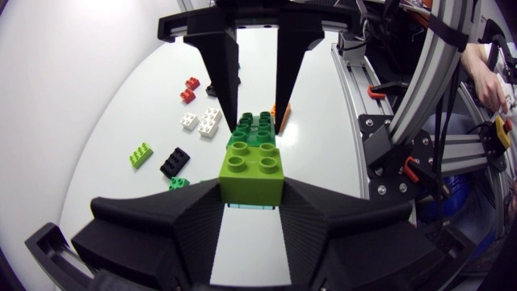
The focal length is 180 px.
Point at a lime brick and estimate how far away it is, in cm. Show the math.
Location: (252, 172)
Edges: (220, 172), (283, 175)
Size in the image = sqrt((283 - 220)^2 + (175 - 172)^2) = 63 px
True size: about 3.1 cm
Distance = focal length * true size / size in the image = 180 * 3.1 / 63 = 8.9 cm
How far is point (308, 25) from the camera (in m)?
0.102
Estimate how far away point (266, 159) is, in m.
0.095
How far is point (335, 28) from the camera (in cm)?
11.4
